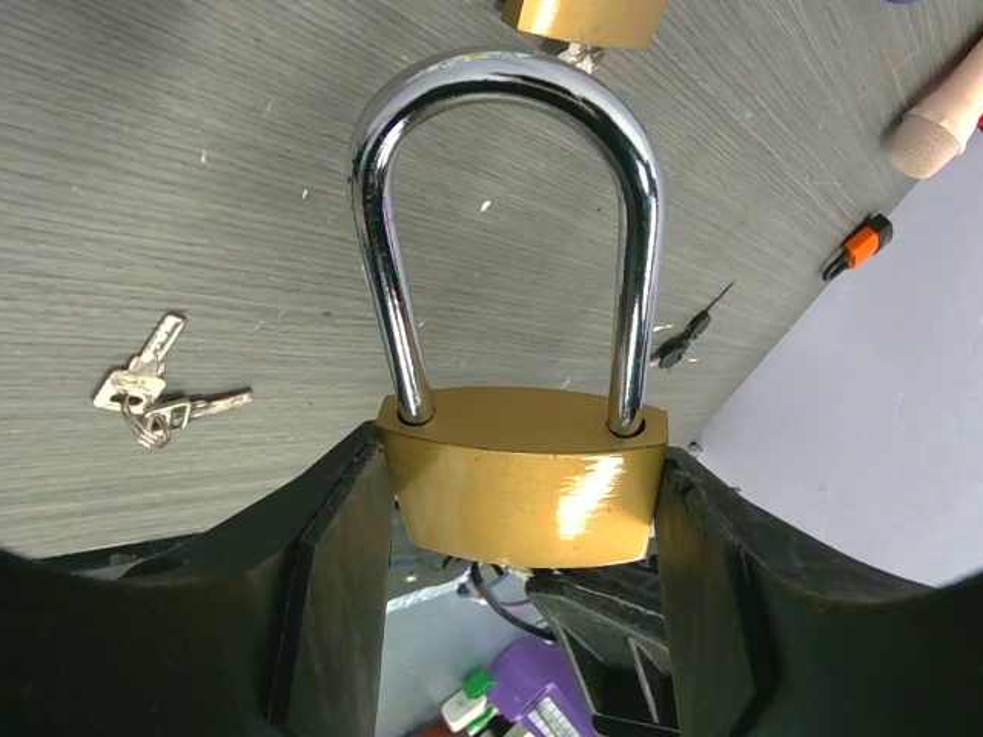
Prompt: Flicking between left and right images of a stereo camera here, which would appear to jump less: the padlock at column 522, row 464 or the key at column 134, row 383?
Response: The key.

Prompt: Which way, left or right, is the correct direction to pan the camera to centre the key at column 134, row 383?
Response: Left.

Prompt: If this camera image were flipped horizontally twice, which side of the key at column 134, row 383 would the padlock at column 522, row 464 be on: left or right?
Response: Right.

